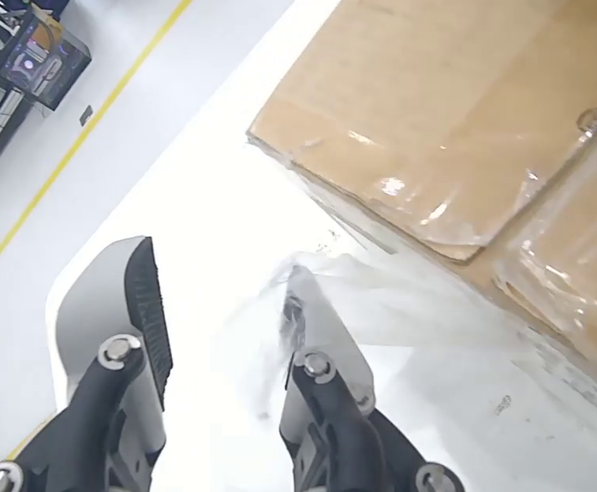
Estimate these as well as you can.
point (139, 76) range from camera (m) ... 1.86
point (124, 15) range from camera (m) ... 2.22
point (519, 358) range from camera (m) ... 0.24
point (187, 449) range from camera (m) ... 0.32
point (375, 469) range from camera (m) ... 0.07
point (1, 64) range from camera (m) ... 2.05
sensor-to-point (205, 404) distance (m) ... 0.33
